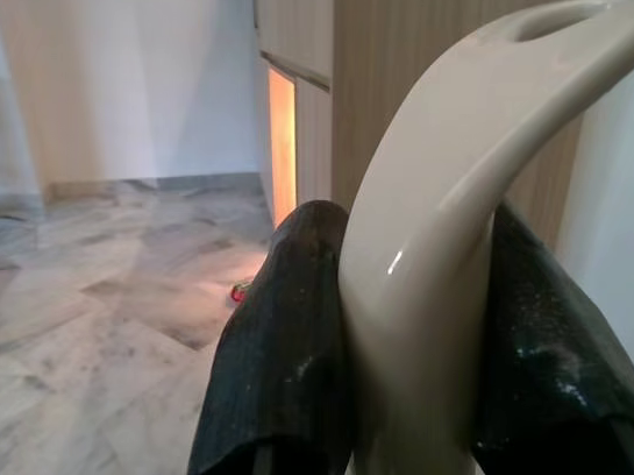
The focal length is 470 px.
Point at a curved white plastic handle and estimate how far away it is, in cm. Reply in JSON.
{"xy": [420, 395], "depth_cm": 6.1}
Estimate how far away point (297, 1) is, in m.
0.898
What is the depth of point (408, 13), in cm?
65.4
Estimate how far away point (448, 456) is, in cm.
6.6
